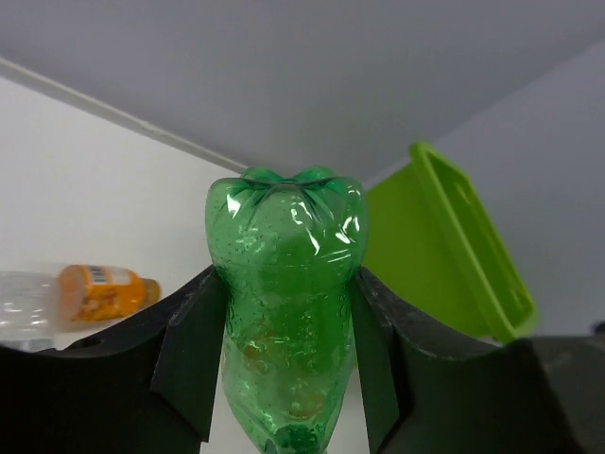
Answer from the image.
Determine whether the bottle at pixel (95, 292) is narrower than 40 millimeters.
no
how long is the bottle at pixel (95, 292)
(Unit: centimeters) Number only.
11.6
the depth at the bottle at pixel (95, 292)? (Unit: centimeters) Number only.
39.9
